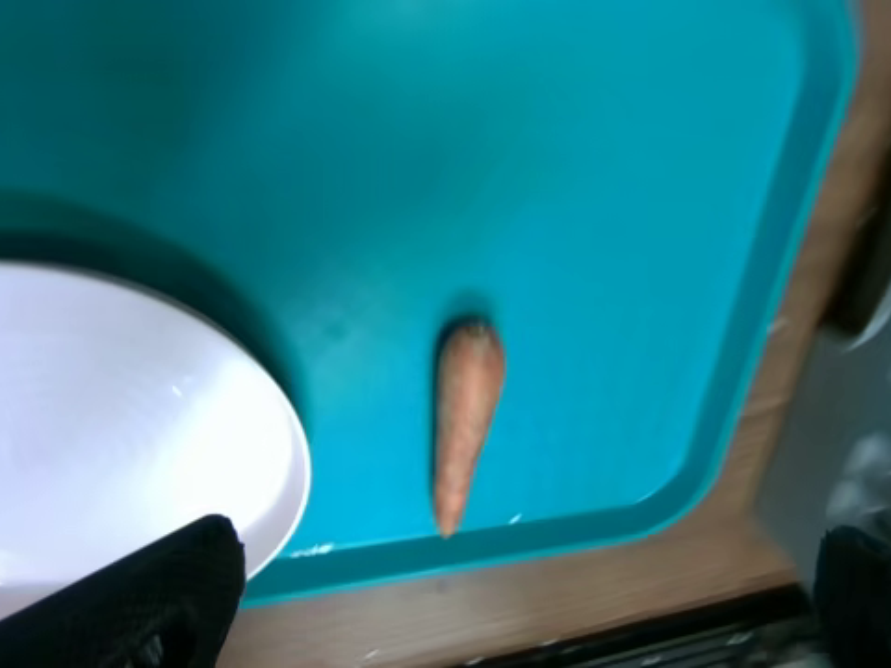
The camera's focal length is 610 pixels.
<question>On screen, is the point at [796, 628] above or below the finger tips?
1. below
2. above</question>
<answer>1</answer>
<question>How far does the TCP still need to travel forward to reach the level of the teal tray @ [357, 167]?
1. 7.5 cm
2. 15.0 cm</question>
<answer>2</answer>
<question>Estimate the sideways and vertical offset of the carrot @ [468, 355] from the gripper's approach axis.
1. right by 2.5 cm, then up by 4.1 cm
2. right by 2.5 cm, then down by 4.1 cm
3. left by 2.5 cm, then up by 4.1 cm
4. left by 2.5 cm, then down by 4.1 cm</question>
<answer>4</answer>
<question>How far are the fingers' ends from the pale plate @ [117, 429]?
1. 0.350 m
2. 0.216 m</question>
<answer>2</answer>
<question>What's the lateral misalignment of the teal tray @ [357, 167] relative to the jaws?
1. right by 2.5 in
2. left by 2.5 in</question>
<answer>2</answer>
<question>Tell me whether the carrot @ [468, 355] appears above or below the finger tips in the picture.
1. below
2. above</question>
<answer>2</answer>
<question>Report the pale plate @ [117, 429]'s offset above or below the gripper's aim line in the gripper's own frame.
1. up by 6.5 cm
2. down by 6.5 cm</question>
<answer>2</answer>
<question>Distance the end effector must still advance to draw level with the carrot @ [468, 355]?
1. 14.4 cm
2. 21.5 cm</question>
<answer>1</answer>
